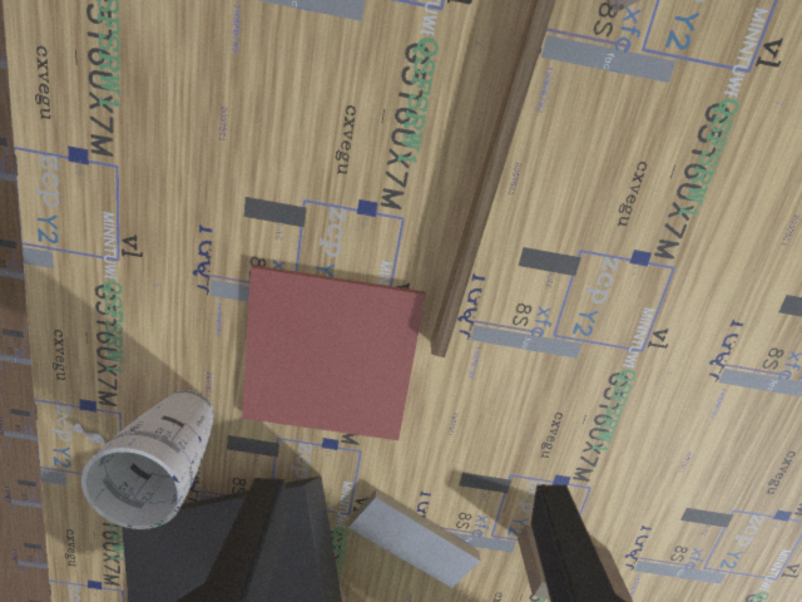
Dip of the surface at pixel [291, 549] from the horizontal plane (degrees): 31
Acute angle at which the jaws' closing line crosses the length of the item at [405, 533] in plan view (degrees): 36
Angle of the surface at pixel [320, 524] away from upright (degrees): 0
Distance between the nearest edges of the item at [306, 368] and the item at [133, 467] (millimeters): 19
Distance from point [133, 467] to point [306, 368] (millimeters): 119
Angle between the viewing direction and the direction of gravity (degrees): 20
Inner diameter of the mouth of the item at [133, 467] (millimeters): 49
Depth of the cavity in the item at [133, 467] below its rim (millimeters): 70
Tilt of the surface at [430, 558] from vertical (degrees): 90
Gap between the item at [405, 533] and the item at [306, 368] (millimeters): 47
